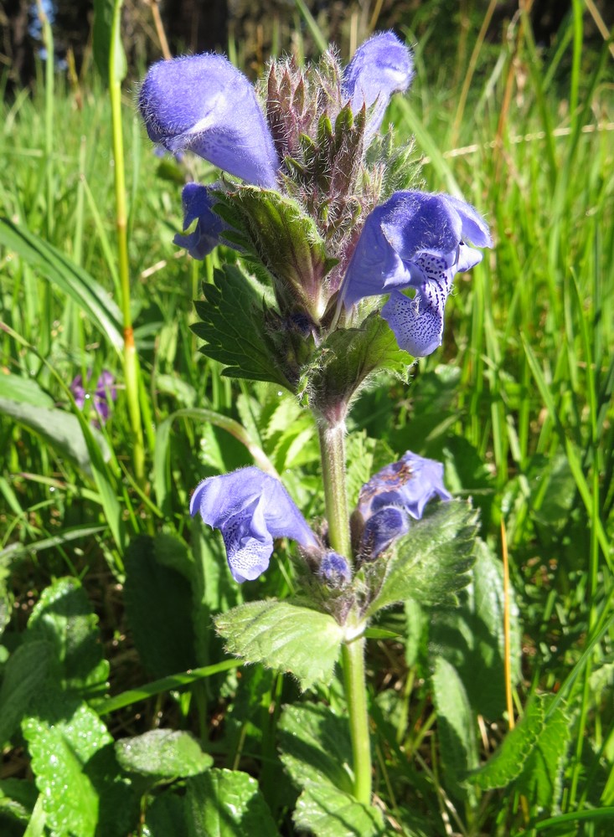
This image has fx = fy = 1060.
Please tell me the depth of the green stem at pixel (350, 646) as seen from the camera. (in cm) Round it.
Close to 25 cm.
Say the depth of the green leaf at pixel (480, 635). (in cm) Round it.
That's 30 cm.
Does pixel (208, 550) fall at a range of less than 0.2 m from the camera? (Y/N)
N
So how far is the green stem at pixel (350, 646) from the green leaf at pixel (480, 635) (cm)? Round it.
Estimated: 7 cm.
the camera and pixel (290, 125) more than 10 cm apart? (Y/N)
Y
